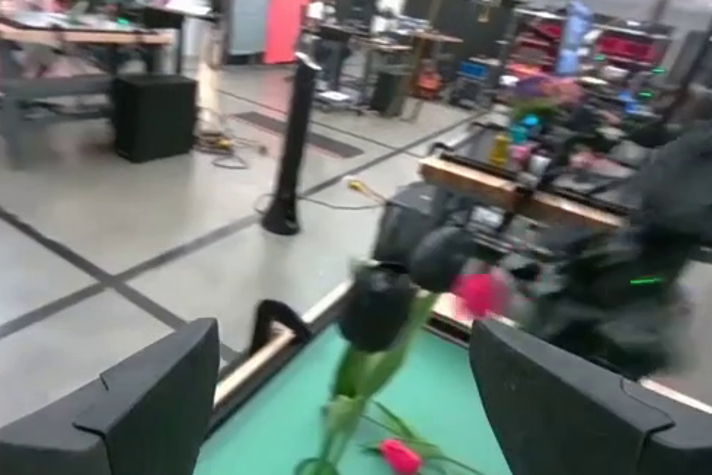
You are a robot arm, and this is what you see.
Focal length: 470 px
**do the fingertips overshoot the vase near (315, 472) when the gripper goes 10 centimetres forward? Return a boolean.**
false

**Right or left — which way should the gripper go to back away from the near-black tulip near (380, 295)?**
left

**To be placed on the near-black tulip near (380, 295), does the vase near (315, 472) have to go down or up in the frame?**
up

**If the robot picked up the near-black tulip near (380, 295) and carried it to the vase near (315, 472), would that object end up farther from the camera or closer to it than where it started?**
farther

